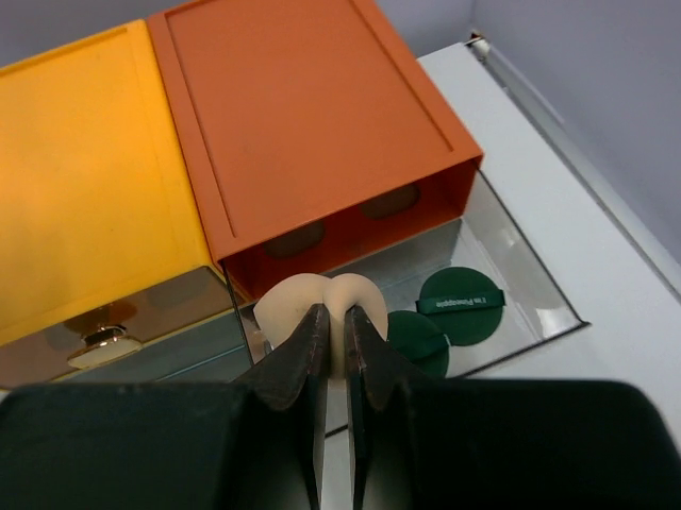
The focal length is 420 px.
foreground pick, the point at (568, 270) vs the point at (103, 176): point at (103, 176)
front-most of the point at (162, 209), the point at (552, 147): point at (162, 209)
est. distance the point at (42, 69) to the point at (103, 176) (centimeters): 12.9
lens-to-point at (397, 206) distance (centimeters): 30.7
